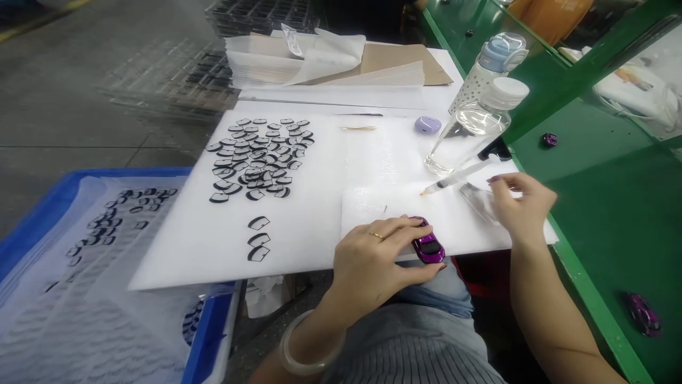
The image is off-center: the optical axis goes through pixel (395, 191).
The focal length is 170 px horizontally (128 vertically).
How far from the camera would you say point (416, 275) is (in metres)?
0.170

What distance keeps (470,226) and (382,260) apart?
0.636 ft

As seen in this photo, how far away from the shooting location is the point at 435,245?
0.654 ft

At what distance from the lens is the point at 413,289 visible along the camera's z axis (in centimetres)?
34.7

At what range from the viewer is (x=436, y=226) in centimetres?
27.8

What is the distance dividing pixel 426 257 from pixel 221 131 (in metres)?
0.430

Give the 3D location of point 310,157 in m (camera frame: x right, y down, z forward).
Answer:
(-0.149, -0.079, 0.295)

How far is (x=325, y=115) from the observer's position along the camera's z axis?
0.355m

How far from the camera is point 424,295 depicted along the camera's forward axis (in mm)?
343

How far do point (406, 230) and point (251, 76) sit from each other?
546mm

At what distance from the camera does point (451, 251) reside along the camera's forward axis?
0.853ft

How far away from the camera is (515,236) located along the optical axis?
0.218 m

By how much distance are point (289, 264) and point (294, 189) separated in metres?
0.137

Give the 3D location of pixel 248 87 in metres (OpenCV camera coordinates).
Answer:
(-0.325, -0.306, 0.373)

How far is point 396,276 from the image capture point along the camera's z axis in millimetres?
162

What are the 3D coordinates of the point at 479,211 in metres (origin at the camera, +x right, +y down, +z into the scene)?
(0.142, 0.044, 0.289)
